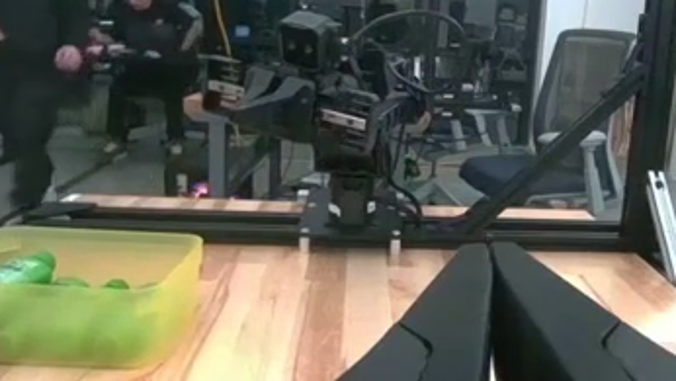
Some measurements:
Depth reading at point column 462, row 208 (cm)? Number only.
90.1
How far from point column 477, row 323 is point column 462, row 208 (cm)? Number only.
84.3
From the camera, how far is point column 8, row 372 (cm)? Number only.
51.6
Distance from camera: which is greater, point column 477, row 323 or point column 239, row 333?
point column 239, row 333
